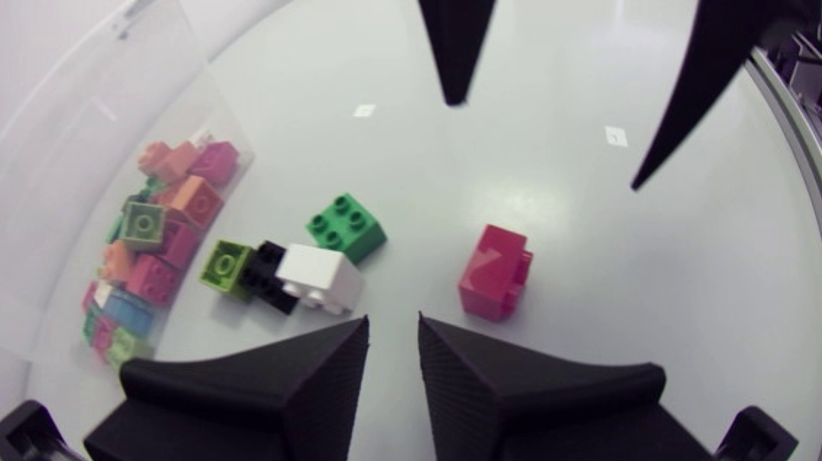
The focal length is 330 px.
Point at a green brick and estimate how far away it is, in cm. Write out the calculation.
Location: (345, 227)
Edges: (326, 208), (367, 256)
Span in pixels = √((367 - 326)² + (256 - 208)²) = 63 px
Actual span ≈ 3.6 cm
Distance = focal length × actual span / span in pixels = 330 × 3.6 / 63 = 18.9 cm
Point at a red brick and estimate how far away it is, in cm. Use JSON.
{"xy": [495, 274], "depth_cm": 12.6}
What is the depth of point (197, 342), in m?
0.185
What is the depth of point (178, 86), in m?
0.176
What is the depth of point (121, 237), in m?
0.160
